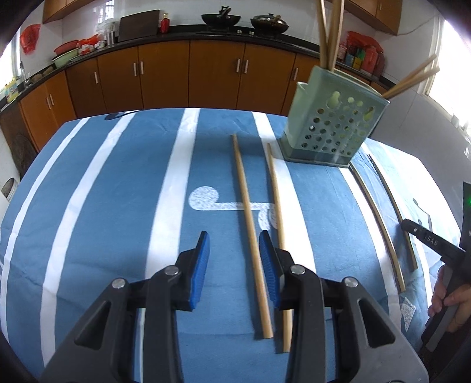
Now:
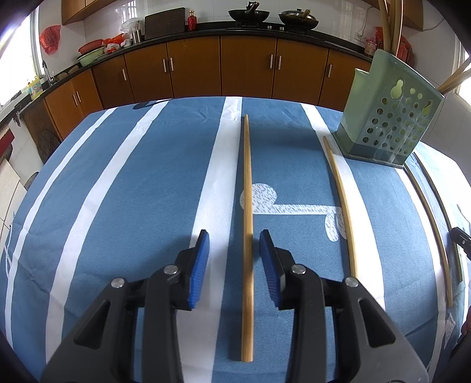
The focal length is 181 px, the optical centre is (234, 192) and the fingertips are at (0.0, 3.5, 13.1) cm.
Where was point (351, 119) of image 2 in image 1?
[291, 127]
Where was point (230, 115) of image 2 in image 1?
[187, 127]
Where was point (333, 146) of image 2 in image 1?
[276, 152]
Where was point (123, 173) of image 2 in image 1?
[99, 179]
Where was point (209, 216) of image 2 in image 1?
[165, 214]
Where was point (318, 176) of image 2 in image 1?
[257, 178]
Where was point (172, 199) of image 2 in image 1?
[138, 200]
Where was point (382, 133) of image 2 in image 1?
[320, 138]
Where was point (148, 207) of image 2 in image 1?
[120, 207]
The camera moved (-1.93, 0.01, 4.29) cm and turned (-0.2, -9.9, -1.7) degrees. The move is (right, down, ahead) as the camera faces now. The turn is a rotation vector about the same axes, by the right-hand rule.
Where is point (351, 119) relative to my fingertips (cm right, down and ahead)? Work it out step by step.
In image 1: (291, 127)
Lens distortion: too large to triangulate
Estimated depth ≈ 17.2 cm
Right of the camera ≈ 14.0 cm
Down from the camera ≈ -8.8 cm
From the fingertips = (right, down, depth) - fingertips = (14.0, -8.8, 17.2) - (0.0, 3.5, 13.1) = (14.0, -12.3, 4.1) cm
Between the fingers? no
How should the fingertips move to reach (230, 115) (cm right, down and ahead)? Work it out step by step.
In image 1: (187, 127)
Lens distortion: small
With the camera's turn undone = (187, 127) rotated by (0.2, 9.9, 1.7) degrees = (221, 127)
Parallax in y = 127 - 115 = 12 px
Pixels from centre = 127 - 192 = -65 px
Depth = (focal length * move down - pixels from centre * move ahead) / parallax = (181 * 0.01 - (-65) * 4.29) / 12 = (1.81 - (-278.85)) / 12 = 280.66 / 12 = 23.4 cm
Right of the camera ≈ -0.6 cm
Down from the camera ≈ -10.6 cm
From the fingertips = (right, down, depth) - fingertips = (-0.6, -10.6, 23.4) - (0.0, 3.5, 13.1) = (-0.6, -14.1, 10.3) cm
Between the fingers? no
